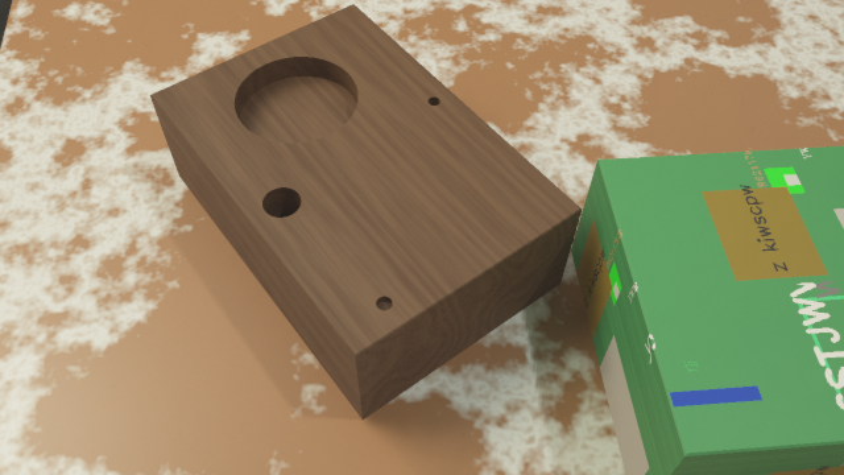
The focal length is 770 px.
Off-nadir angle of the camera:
36 degrees
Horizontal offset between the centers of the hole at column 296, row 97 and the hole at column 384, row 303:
11.1 cm
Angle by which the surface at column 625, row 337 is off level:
90 degrees
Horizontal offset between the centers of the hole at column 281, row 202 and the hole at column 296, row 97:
5.8 cm
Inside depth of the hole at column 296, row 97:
1.2 cm
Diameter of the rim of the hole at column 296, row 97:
5.3 cm
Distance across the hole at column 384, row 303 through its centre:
0.6 cm
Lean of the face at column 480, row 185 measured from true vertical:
90 degrees
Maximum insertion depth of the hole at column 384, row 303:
0.3 cm
